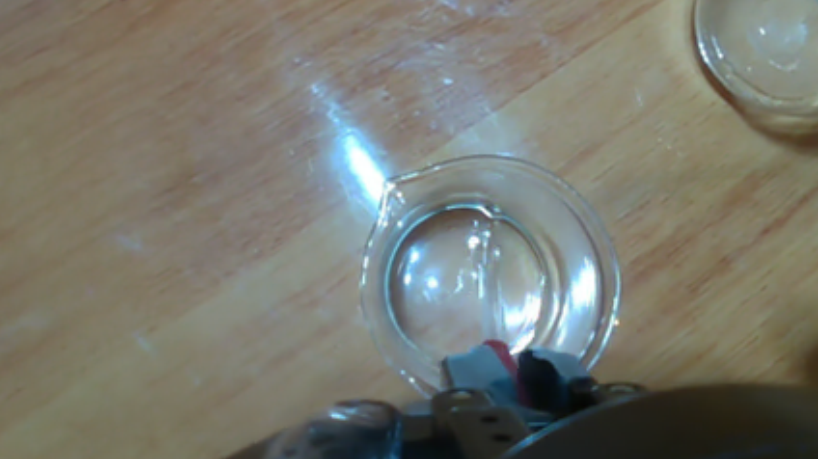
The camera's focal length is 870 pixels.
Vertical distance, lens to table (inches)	13.1
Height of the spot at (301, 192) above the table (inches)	0.0
